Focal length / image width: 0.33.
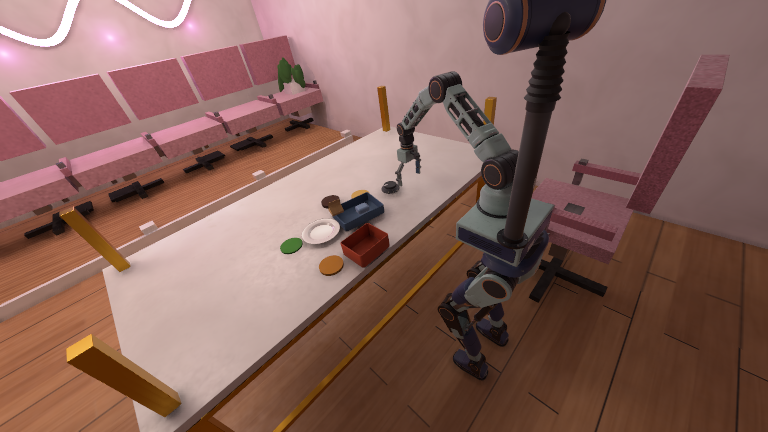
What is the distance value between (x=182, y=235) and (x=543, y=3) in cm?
169.2

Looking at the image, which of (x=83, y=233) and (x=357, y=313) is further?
(x=357, y=313)

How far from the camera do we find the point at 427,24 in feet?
8.788

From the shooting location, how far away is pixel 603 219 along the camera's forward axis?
1.473m

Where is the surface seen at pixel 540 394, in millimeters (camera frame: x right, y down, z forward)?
(779, 889, 1387)

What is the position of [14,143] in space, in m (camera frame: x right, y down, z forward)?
(-3.671, -0.720, 2.767)

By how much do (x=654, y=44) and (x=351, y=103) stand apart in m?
3.226

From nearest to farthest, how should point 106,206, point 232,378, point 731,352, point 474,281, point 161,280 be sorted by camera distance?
point 232,378, point 474,281, point 161,280, point 731,352, point 106,206

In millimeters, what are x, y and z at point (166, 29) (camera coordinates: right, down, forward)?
(-3039, -2606, 3892)

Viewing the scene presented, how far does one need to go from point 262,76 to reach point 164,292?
3977 mm

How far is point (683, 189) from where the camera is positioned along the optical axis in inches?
79.03

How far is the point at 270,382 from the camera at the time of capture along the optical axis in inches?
62.90

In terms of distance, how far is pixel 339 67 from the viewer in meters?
3.844

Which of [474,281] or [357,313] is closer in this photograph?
[474,281]

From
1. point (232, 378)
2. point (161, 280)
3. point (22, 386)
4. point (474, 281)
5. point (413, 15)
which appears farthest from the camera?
point (413, 15)

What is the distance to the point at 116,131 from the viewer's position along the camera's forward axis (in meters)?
3.894

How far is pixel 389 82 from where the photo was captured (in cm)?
337.1

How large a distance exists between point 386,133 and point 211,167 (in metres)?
2.757

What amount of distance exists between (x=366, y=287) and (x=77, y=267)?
262.0 cm

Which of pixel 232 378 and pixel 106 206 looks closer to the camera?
pixel 232 378

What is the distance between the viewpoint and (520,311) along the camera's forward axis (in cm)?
174.4

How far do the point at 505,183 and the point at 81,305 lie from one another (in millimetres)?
3267

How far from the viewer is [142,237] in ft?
8.879
